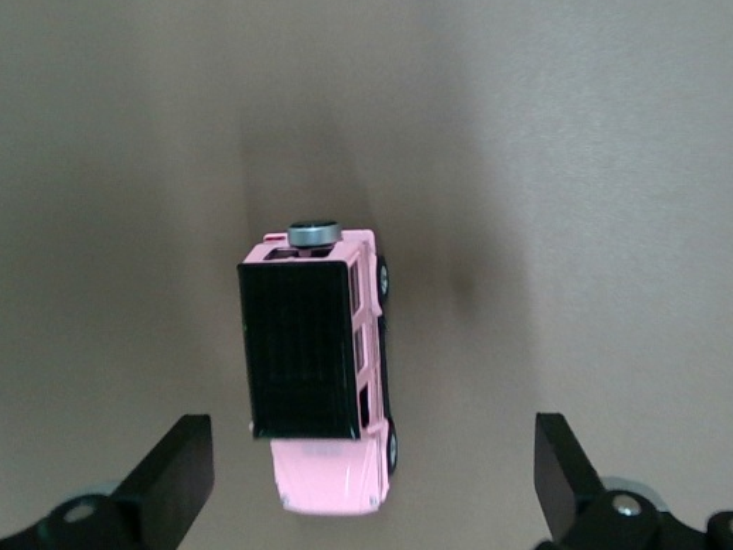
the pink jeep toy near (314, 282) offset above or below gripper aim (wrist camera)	up by 0.036 metres
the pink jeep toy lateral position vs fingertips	left by 0.023 metres
